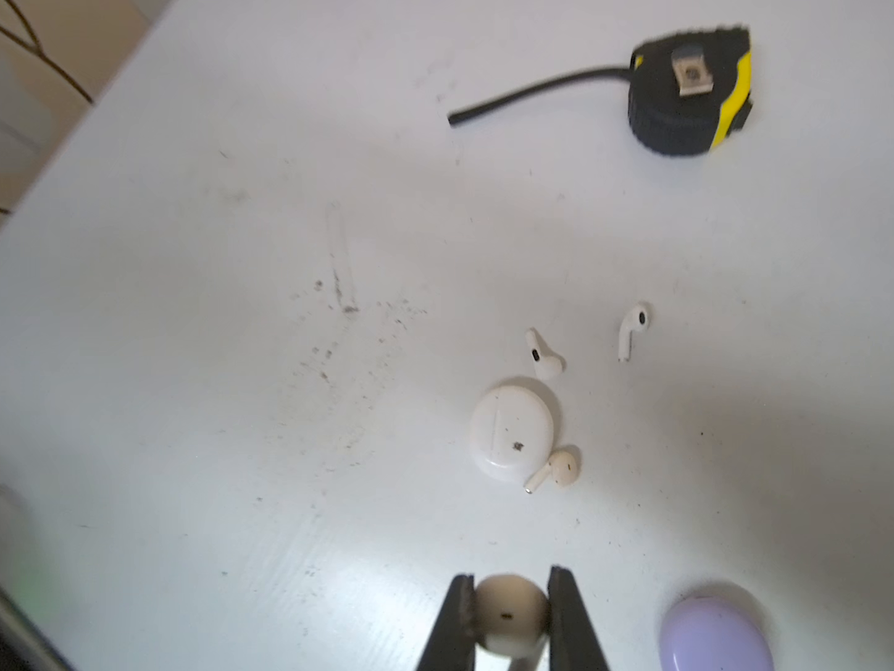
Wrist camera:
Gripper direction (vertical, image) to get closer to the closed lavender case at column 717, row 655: down.
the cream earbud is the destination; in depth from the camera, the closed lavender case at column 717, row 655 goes closer
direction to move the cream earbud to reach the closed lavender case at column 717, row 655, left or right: right
